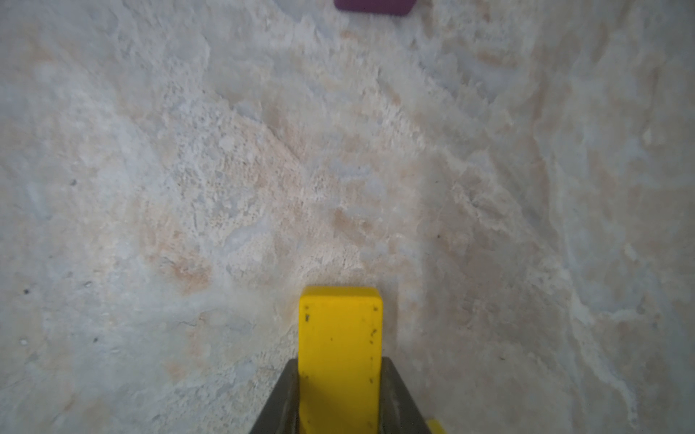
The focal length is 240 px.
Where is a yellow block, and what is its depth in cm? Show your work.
Pixel: (341, 314)
Edges: (298, 360), (380, 360)
Size in the image = 380 - 298 = 82 px
Real size: about 2.7 cm
Distance = focal length * real size / size in the image = 240 * 2.7 / 82 = 7.9 cm
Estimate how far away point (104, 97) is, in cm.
8.5
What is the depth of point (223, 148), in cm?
9.2
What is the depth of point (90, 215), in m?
0.09
